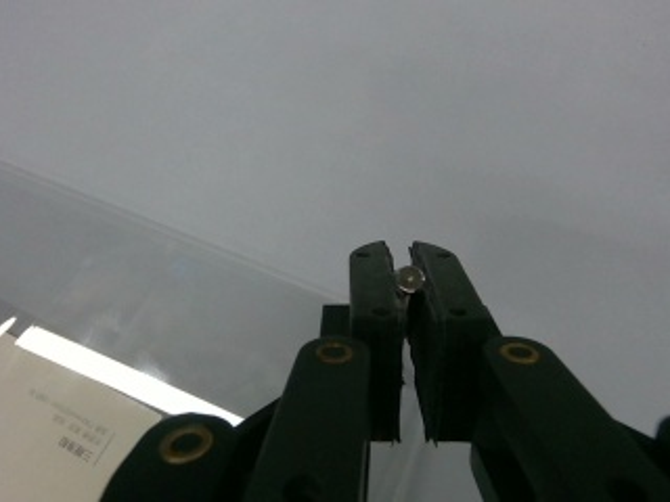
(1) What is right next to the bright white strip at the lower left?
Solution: A beige panel with printed text
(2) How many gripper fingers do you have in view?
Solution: Two gripper fingers are in view.
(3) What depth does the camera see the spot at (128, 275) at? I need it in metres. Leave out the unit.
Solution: 0.16
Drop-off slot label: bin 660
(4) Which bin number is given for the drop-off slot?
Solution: The drop-off slot is bin 660.
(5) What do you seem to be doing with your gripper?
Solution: Holding a small shiny round object
